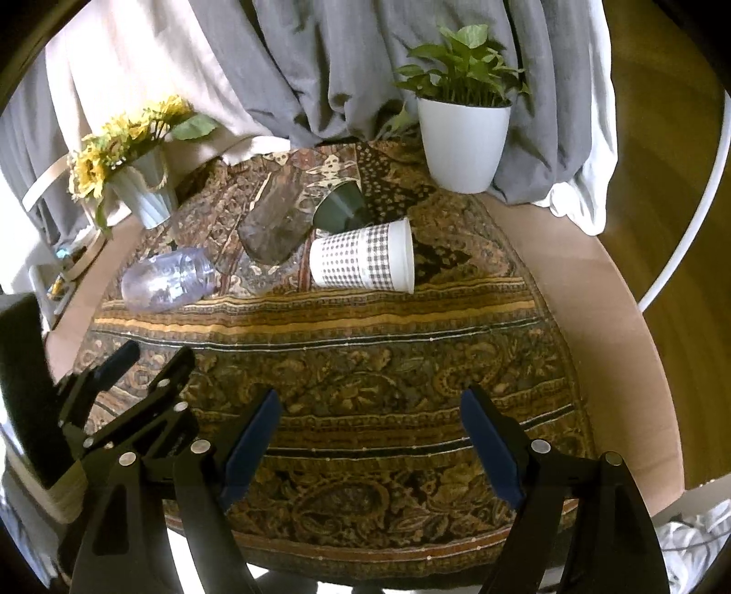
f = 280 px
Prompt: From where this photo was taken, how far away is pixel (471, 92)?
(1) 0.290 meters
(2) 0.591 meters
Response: 1

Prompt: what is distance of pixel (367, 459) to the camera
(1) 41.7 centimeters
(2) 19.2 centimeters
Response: 2

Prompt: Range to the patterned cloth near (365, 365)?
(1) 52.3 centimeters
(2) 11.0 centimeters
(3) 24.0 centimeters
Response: 3

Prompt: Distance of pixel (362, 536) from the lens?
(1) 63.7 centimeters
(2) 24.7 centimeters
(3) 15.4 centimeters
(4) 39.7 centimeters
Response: 3

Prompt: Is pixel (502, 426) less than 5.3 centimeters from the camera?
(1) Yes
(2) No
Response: 2

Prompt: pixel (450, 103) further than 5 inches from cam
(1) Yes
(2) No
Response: 1

